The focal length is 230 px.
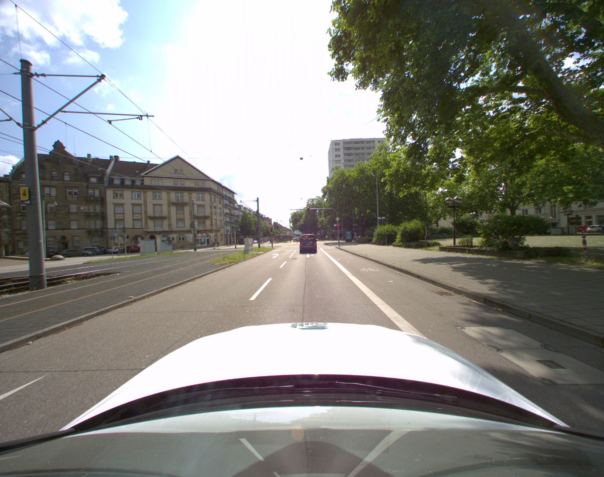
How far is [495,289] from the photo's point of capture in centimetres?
560

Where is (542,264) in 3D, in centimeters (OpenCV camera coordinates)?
(836, 97, 800)

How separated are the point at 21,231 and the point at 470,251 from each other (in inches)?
2966

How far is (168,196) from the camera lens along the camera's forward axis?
190ft

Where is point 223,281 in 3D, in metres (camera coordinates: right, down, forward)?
(-3.05, 1.60, 8.30)

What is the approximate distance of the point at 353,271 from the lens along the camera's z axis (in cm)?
974

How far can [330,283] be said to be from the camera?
293 inches

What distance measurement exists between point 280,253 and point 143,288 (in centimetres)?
1574

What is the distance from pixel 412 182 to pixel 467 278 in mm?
11037

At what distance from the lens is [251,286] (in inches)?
284

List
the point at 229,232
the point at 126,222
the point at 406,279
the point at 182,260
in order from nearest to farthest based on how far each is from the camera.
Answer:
the point at 406,279
the point at 182,260
the point at 126,222
the point at 229,232

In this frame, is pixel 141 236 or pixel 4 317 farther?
pixel 141 236

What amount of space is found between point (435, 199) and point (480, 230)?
5252 cm

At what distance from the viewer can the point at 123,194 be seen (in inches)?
2136

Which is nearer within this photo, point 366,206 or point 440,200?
point 366,206

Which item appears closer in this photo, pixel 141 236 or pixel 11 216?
pixel 11 216

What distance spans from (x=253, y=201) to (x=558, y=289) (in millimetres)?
32793

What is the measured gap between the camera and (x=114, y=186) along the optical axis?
5330 cm

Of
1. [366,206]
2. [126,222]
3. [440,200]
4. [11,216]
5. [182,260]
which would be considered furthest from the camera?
[440,200]

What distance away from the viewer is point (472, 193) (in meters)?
47.0

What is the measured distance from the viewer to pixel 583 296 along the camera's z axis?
4684mm

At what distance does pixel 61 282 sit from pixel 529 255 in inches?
777

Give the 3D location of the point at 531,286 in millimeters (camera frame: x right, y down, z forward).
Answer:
(5645, 1213, 5663)
